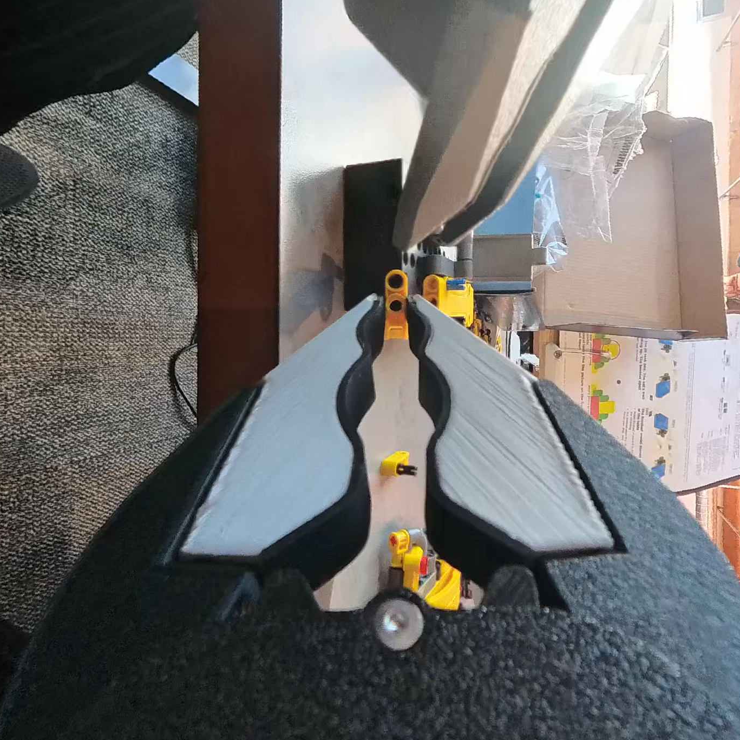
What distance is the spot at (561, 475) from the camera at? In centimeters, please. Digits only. 7.4
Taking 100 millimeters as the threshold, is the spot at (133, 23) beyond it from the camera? Yes
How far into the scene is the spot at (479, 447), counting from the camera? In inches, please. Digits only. 3.2
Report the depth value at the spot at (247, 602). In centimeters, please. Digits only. 6.4
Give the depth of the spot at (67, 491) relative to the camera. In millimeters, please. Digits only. 776
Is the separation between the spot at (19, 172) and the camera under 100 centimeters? Yes
